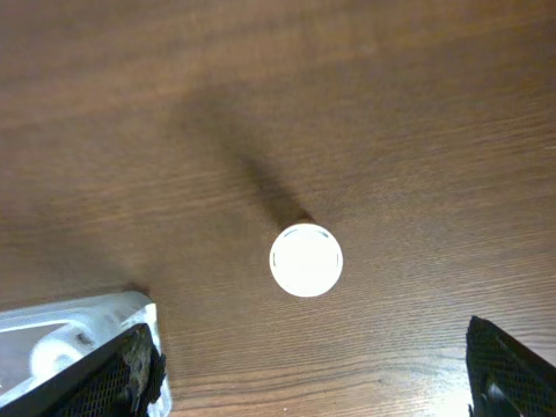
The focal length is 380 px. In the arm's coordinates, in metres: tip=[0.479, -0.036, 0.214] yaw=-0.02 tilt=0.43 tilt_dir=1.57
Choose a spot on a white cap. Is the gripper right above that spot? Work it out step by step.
White cap: pixel (305, 260)
Where the gripper would land: (297, 281)
Error right in the picture ≈ 0.004 m
Error up in the picture ≈ 0.010 m
Picture right, in the arm's axes = (cos(yaw), sin(yaw)) = (cos(-0.02), sin(-0.02)) = (1.000, -0.020)
Picture up, in the arm's axes = (-sin(yaw), cos(yaw)) = (0.020, 1.000)
Move = error right × picture right + error up × picture up = 0.004 × (1.000, -0.020) + 0.010 × (0.020, 1.000) = (0.004, 0.010) m
Goal = tip + move = (0.479, -0.036) + (0.004, 0.010) = (0.483, -0.026) m
Distance to move = √(0.004² + 0.010²) = 0.011 m
Lined up (within 0.02 m)? 0.011 < 0.02, so yes
